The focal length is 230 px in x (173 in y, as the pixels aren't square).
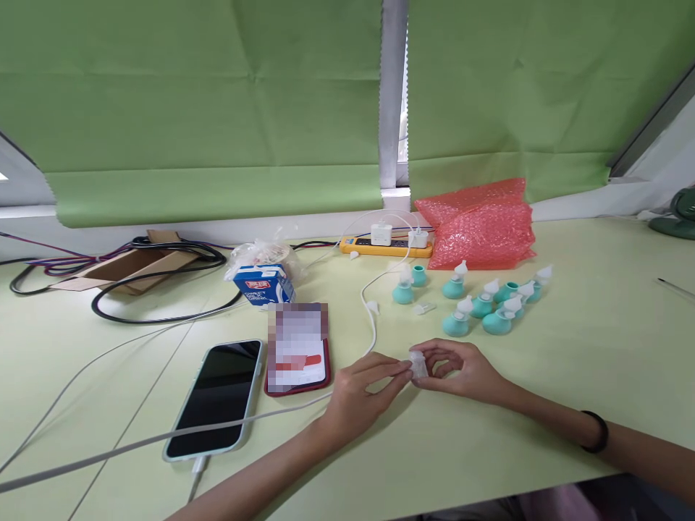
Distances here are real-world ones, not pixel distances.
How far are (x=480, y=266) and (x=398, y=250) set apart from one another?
0.585 ft

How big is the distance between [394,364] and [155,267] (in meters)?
0.507

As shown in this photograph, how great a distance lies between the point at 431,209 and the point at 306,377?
1.594 ft

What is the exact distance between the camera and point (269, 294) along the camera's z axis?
0.385m

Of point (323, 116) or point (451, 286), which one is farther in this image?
point (323, 116)

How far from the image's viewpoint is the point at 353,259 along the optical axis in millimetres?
531

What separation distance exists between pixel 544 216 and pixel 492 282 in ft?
1.683

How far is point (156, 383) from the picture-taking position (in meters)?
0.330

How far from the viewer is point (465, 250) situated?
452mm

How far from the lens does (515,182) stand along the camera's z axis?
18.64 inches

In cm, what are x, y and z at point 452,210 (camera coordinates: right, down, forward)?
(23.6, -14.8, 49.4)

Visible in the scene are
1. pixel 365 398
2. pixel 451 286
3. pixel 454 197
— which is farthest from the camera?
pixel 454 197

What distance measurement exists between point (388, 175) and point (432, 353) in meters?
0.540

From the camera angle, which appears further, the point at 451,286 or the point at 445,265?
the point at 445,265

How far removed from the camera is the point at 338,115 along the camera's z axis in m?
0.473

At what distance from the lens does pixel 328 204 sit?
56.3 cm

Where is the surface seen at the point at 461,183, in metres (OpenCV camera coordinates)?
(0.273, -0.244, 0.524)

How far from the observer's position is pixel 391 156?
54.3cm

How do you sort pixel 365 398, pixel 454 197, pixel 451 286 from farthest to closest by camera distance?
pixel 454 197 → pixel 451 286 → pixel 365 398

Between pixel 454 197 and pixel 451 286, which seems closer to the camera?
pixel 451 286

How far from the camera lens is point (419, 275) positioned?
1.376ft

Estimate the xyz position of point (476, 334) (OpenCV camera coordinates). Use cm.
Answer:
(20.0, 15.2, 33.4)

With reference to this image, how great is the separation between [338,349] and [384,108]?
610 mm
